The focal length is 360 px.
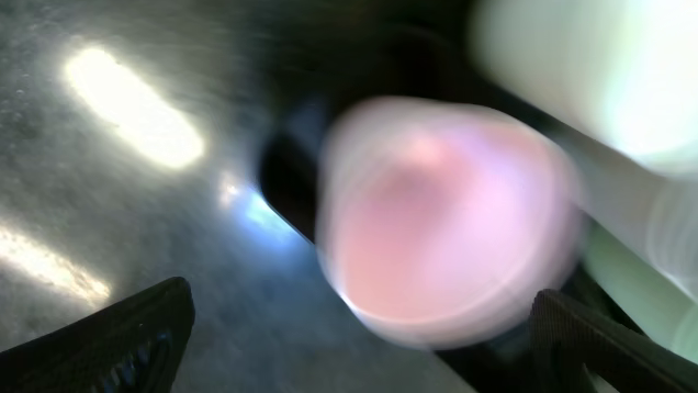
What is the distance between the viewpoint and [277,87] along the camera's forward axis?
0.633 feet

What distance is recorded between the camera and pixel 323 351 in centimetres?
26.6

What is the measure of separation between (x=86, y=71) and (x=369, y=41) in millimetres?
143

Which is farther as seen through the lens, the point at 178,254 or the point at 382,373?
the point at 382,373

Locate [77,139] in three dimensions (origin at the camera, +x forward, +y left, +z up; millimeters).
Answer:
(180, 140, 29)

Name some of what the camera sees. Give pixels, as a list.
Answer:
- pink cup [449, 220]

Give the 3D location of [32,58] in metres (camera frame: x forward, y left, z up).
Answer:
(0.164, 0.149, 0.065)

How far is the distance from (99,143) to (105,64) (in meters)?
0.041

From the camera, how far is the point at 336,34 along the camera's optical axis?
0.188 m

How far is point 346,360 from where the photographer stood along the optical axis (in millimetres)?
276

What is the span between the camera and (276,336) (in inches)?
9.89

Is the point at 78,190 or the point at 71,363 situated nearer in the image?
the point at 71,363

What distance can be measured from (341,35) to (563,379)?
0.576ft

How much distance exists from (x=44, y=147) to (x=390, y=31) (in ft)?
0.624

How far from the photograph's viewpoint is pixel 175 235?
209mm

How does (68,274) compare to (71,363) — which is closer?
(71,363)

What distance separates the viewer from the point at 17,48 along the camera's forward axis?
0.161 meters

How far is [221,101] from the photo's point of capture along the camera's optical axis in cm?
18.9
